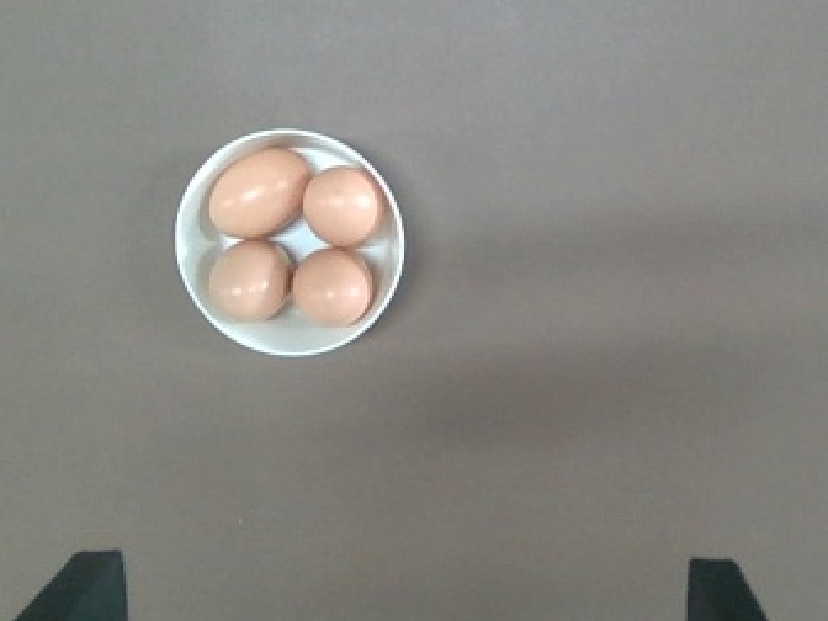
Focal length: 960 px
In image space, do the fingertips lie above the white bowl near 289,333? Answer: No.
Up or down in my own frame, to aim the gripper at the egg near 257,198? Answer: Up.
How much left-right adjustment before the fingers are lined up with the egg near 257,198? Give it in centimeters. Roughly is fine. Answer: 10 centimeters left.
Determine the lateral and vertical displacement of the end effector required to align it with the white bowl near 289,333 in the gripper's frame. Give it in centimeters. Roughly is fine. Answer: 9 centimeters left; 3 centimeters down.
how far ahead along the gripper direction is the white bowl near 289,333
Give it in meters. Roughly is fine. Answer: About 0.34 meters.
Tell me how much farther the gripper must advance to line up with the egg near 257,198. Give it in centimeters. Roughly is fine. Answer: About 34 centimeters.
